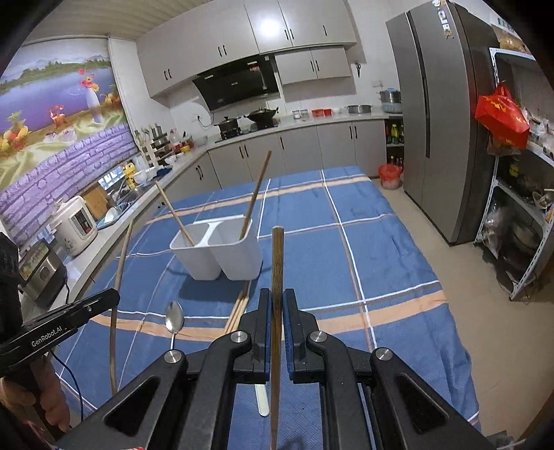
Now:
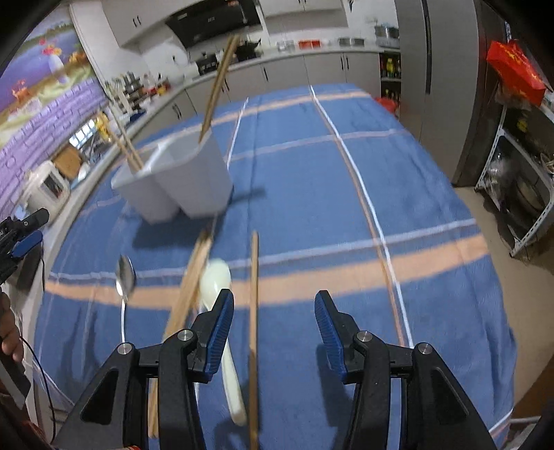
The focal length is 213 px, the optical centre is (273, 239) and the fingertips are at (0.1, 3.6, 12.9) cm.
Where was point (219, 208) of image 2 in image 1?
[254, 277]
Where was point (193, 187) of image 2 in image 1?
[237, 260]
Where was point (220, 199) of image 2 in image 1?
[254, 271]
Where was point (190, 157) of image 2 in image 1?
[240, 241]
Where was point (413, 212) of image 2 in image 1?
[389, 279]
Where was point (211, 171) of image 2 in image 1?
[249, 250]
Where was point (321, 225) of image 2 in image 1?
[323, 290]
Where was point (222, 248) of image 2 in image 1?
[255, 303]
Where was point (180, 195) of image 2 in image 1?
[224, 264]
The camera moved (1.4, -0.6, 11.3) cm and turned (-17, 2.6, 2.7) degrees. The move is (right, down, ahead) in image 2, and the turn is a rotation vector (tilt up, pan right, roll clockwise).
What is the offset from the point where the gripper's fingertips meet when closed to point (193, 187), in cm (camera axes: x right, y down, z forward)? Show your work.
In image 1: (237, 260)
Lens distortion: too large to triangulate
Estimated depth ≈ 21.8 cm
Right of the camera ≈ -8.9 cm
Down from the camera ≈ -5.7 cm
From the fingertips = (right, down, depth) − fingertips = (-8.9, -5.7, 21.8) − (0.1, 3.6, 12.9) = (-9.0, -9.3, 8.9) cm
Between the fingers? no
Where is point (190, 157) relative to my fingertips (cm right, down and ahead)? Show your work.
In image 1: (240, 241)
Lens distortion: too large to triangulate
Estimated depth ≈ 18.4 cm
Right of the camera ≈ -8.0 cm
Down from the camera ≈ -7.9 cm
From the fingertips = (right, down, depth) − fingertips = (-8.0, -7.9, 18.4) − (0.1, 3.6, 12.9) = (-8.1, -11.5, 5.5) cm
Between the fingers? no
